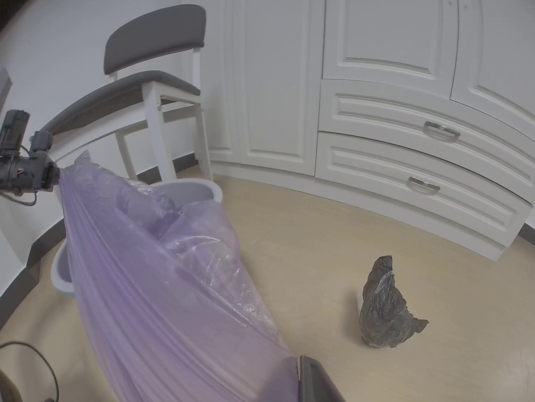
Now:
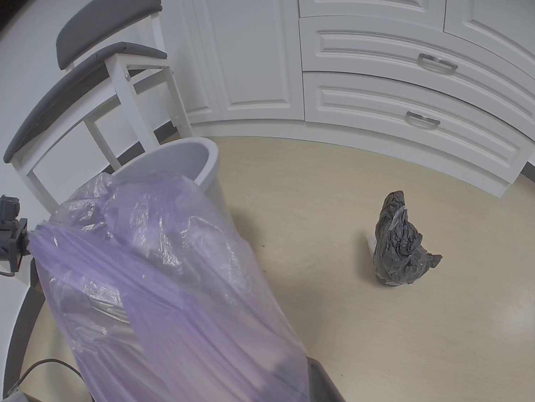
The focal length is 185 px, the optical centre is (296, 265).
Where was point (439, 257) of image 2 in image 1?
[425, 322]
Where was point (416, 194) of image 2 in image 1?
[410, 257]
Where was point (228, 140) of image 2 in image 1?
[243, 184]
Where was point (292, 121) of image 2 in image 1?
[303, 175]
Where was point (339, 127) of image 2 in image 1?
[345, 186]
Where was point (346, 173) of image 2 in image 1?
[346, 231]
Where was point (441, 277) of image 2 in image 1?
[428, 341]
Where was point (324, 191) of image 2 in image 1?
[322, 246]
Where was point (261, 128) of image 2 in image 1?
[274, 177]
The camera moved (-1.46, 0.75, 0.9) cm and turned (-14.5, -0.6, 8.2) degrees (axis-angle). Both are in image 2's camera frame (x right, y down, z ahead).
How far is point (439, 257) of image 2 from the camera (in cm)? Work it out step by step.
Same point in image 1: (425, 322)
Lens distortion: too large to triangulate
Depth ≈ 24.9 cm
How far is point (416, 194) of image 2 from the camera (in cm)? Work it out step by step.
Same point in image 1: (410, 257)
Lens distortion: too large to triangulate
Depth ≈ 46.3 cm
